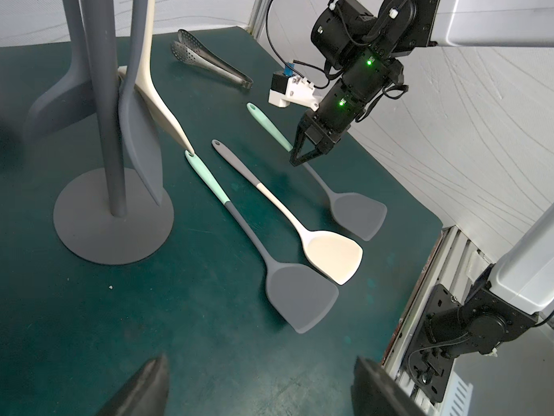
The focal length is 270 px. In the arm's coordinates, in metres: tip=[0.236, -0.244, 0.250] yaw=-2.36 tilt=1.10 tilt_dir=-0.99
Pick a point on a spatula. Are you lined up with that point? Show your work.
Spatula: pixel (359, 213)
Spot straight below the gripper: (176, 404)
Offset right in the picture ≈ 0.278 m
Offset up in the picture ≈ 0.283 m
Picture right, in the arm's axes = (cos(yaw), sin(yaw)) = (cos(-2.36), sin(-2.36)) = (-0.710, -0.704)
Picture up, in the arm's axes = (-sin(yaw), cos(yaw)) = (0.704, -0.710)
Move = offset right × picture right + offset up × picture up = 0.278 × (-0.710, -0.704) + 0.283 × (0.704, -0.710) = (0.002, -0.397) m
Target = tip + move = (0.236, -0.244) + (0.002, -0.397) = (0.238, -0.641) m
Distance to move = √(0.002² + (-0.397)²) = 0.397 m
Lined up (within 0.02 m)? 0.397 ≥ 0.02, so no
